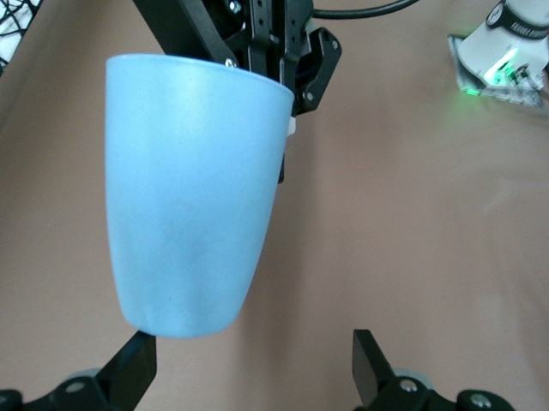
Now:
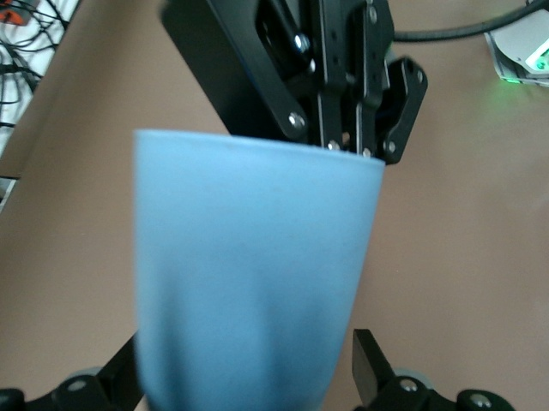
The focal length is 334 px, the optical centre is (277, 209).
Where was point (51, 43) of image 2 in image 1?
[18, 27]
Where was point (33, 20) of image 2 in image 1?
out of view
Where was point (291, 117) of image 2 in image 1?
moved
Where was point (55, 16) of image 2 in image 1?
[23, 0]
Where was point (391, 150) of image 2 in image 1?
moved
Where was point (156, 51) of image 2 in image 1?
[129, 44]
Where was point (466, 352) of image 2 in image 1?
[410, 343]
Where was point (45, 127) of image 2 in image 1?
[11, 114]
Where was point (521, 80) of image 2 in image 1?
[478, 93]
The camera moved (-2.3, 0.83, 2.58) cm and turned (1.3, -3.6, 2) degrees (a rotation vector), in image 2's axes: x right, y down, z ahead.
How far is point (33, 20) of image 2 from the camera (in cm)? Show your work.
Match in image 1: out of view, so can't triangulate
Estimated depth: about 60.3 cm
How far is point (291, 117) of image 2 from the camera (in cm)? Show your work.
Match in image 1: it moved, so can't triangulate
Estimated depth: about 12.4 cm
